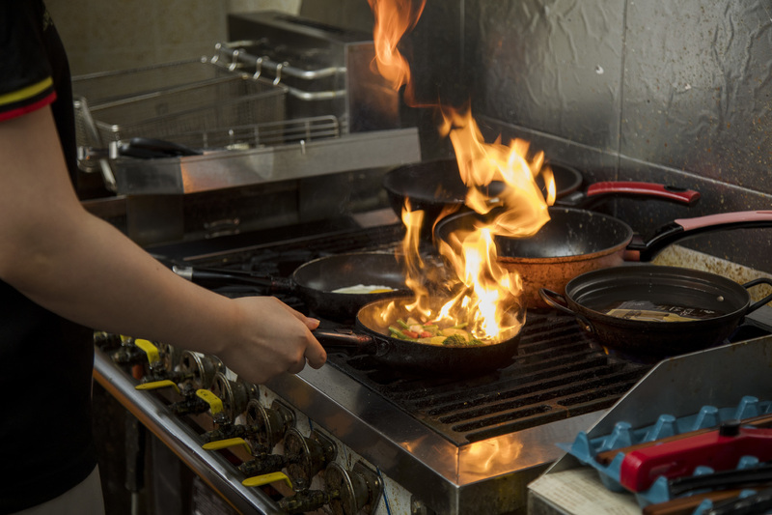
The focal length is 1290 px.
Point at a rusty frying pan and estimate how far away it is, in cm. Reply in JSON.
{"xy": [453, 190], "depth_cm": 222.1}
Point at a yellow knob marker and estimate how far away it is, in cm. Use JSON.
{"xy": [267, 479], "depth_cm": 158.4}
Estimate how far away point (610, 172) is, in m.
2.085
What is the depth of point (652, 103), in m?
1.969
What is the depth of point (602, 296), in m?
1.718
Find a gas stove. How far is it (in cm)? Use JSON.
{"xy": [377, 405], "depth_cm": 149.7}
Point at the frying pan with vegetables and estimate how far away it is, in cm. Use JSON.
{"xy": [417, 351], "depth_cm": 153.2}
